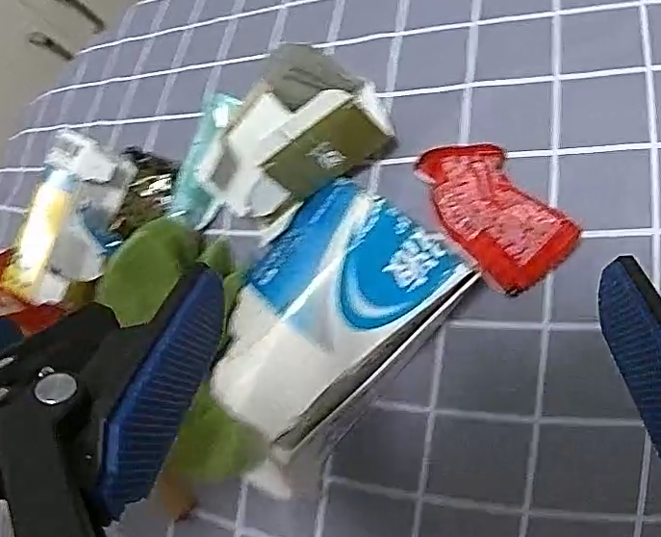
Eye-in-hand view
How far from the camera would you say pixel (148, 457) is?
1. 13.2 cm 2. 8.7 cm

2. 8.7 cm

What's the straight distance from pixel (586, 0) over to pixel (600, 464)?
1. 82.6 cm 2. 18.8 cm 3. 173.3 cm 4. 39.4 cm

2. 18.8 cm

Give the 3D distance separating pixel (428, 518) and pixel (537, 36).
1. 41.1 cm 2. 84.8 cm 3. 174.7 cm 4. 20.0 cm

4. 20.0 cm

Is pixel (428, 518) less than 50 cm out from the lens?
1. No 2. Yes

2. Yes

Depth of pixel (537, 36) from the viewer?
1. 22.7 cm 2. 66.5 cm 3. 38.8 cm 4. 13.3 cm

1. 22.7 cm

